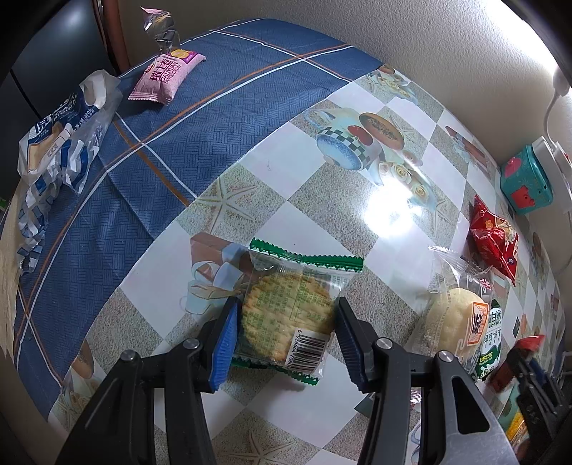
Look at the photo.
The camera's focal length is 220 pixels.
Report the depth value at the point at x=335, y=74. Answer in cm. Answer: around 20.4 cm
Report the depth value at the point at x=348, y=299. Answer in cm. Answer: around 13.4 cm
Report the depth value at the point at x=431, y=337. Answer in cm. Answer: around 11.0 cm
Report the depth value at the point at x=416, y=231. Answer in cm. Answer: around 15.5 cm
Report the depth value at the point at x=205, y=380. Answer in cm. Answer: around 5.9 cm
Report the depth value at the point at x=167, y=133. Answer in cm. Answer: around 15.2 cm
